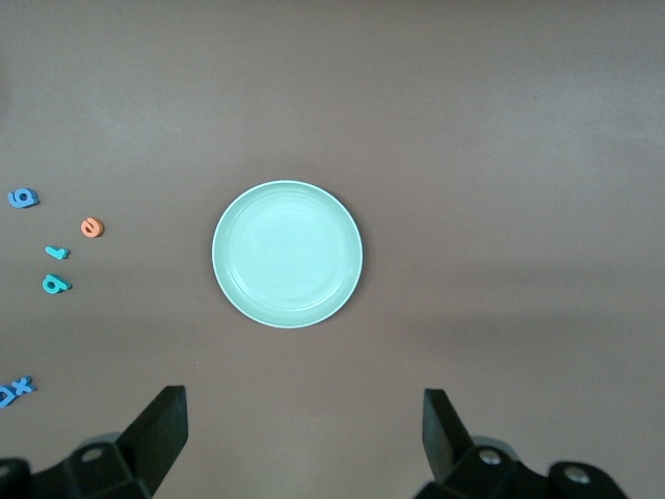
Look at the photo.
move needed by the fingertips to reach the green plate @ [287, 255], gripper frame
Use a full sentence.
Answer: To land the fingertips on the green plate, translate the gripper 5.1 centimetres left, 0.9 centimetres up and 39.1 centimetres forward.
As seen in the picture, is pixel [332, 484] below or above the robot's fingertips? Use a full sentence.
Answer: In the picture, pixel [332, 484] is below the robot's fingertips.
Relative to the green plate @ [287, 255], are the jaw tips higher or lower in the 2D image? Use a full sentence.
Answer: The jaw tips are lower in the 2D image.
